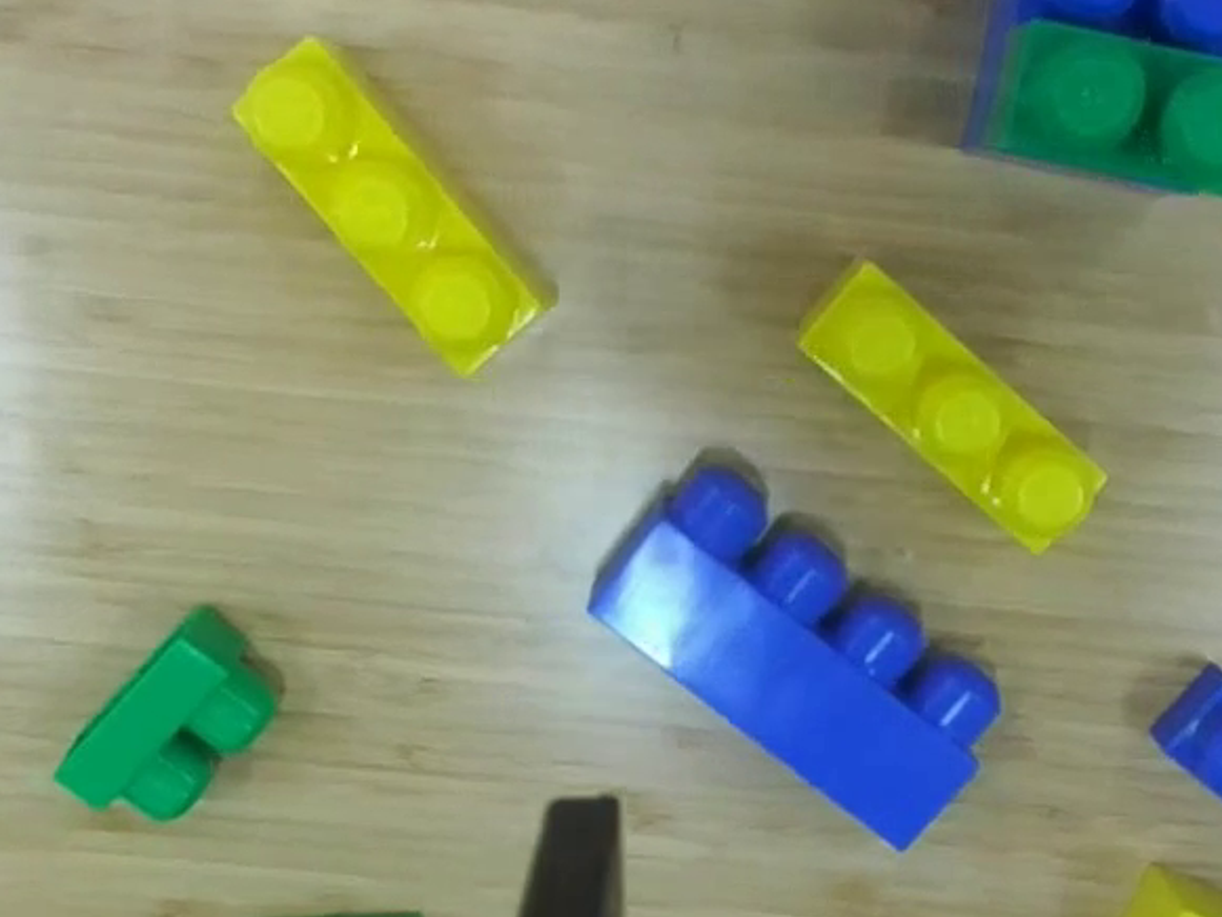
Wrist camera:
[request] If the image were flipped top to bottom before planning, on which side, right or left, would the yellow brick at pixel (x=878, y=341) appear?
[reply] right
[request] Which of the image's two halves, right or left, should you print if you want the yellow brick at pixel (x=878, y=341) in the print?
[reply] right
